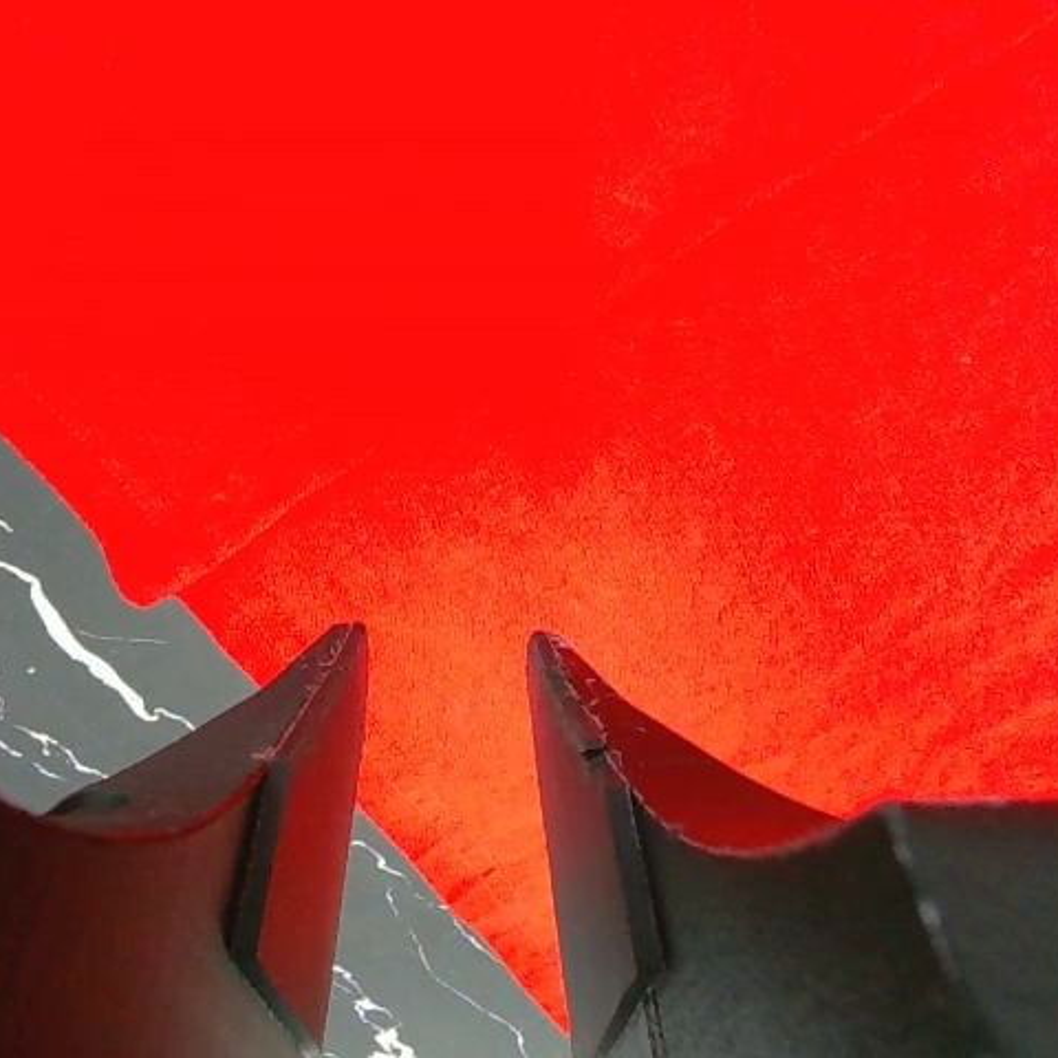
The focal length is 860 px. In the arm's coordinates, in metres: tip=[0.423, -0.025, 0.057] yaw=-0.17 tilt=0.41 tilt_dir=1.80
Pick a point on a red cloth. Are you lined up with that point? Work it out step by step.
Red cloth: pixel (710, 342)
Where the gripper would land: (482, 531)
Error right in the image ~ 0.042 m
Error up in the image ~ 0.045 m
Image right, in the arm's axes = (cos(yaw), sin(yaw)) = (cos(-0.17), sin(-0.17)) = (0.986, -0.169)
Image up, in the arm's axes = (-sin(yaw), cos(yaw)) = (0.169, 0.986)
Move = error right * image right + error up * image up = 0.042 * (0.986, -0.169) + 0.045 * (0.169, 0.986) = (0.049, 0.037) m
New position = tip + move = (0.423, -0.025) + (0.049, 0.037) = (0.472, 0.012) m
Length of the move = sqrt(0.049**2 + 0.037**2) = 0.061 m
Lined up (within 0.02 m)? 0.061 >= 0.02, so no
